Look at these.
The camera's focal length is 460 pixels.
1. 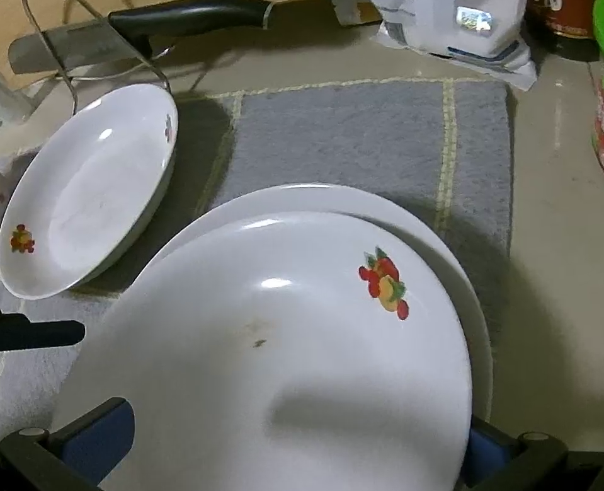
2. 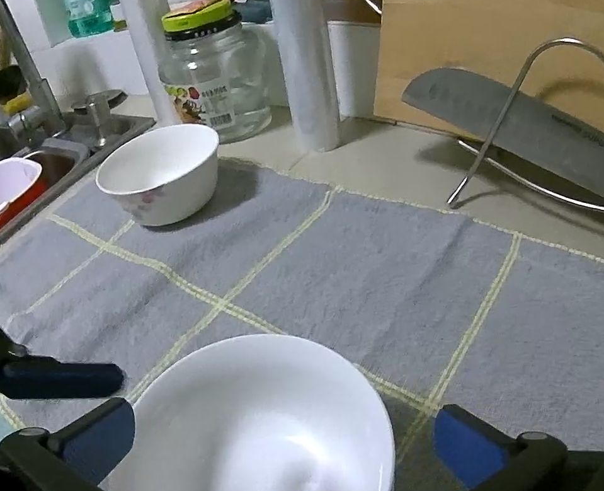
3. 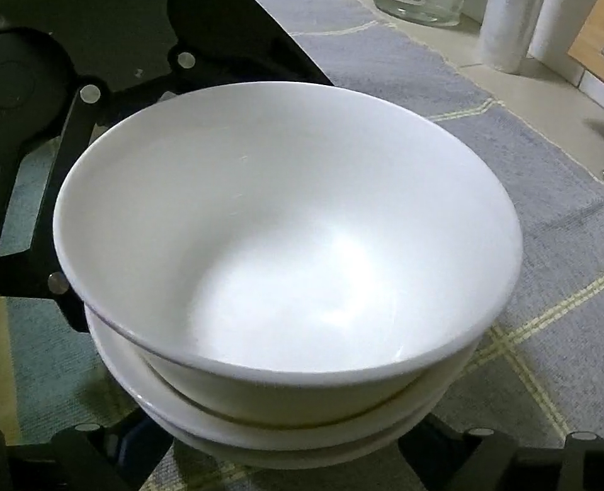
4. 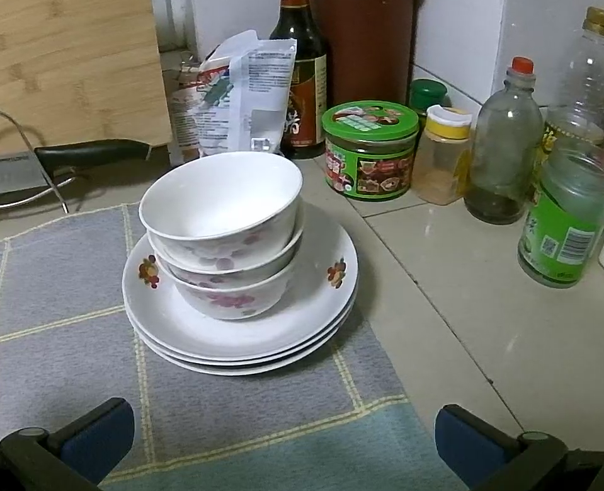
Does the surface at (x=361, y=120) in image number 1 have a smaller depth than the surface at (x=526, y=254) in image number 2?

yes

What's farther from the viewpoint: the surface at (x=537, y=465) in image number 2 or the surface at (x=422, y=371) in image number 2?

the surface at (x=422, y=371) in image number 2

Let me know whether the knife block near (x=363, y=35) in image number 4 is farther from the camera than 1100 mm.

no

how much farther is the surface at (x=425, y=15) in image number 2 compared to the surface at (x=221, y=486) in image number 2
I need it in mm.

about 147 mm

